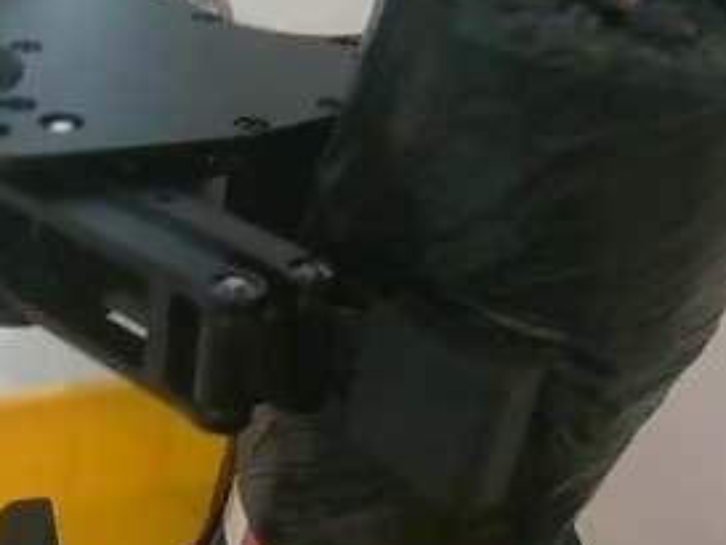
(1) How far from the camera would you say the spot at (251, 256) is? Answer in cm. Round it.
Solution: Roughly 12cm.
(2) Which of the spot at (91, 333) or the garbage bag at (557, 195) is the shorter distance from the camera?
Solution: The garbage bag at (557, 195) is nearer the lens.
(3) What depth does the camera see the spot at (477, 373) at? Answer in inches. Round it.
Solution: Close to 4in.
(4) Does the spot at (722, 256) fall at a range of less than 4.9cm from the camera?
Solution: No.
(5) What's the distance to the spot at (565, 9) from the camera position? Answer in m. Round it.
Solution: It's roughly 0.10m from the lens.
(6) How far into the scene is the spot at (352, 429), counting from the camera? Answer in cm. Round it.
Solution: 12cm, roughly.
